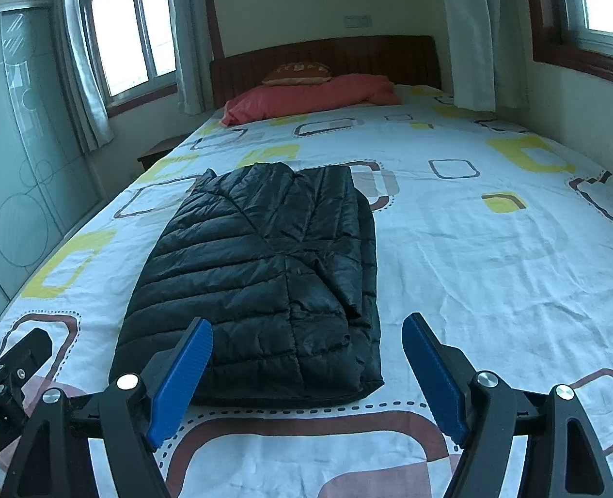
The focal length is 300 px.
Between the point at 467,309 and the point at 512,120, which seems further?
the point at 512,120

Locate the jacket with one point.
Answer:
[265, 267]

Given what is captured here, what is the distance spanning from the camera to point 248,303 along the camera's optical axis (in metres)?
0.225

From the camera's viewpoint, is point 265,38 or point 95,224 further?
point 265,38

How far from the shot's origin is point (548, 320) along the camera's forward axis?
25.5cm

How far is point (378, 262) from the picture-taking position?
1.299ft

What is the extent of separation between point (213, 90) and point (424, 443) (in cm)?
201.6

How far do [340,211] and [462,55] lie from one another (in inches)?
32.92

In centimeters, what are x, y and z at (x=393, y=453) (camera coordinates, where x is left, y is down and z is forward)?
(-7.0, 16.9, 19.4)

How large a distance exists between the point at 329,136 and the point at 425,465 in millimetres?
856

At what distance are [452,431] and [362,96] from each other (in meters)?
1.396

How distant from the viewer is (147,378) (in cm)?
7.9

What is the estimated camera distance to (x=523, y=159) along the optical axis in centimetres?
58.3

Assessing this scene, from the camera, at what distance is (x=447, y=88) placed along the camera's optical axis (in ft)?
4.962

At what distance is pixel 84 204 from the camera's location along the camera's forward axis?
205.4 centimetres

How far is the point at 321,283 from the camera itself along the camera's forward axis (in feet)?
0.777

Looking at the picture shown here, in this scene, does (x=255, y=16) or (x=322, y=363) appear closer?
(x=322, y=363)

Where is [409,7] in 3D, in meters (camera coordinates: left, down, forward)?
(-0.649, -1.516, 1.326)
